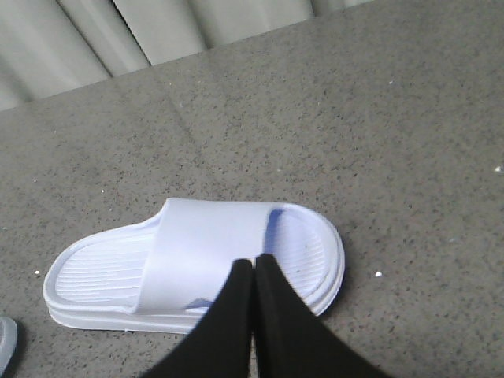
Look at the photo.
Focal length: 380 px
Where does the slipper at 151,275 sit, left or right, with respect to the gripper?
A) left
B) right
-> A
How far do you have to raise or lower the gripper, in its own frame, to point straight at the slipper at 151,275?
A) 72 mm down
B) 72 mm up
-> A
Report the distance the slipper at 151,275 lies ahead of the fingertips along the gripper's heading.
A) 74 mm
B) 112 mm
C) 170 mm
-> B
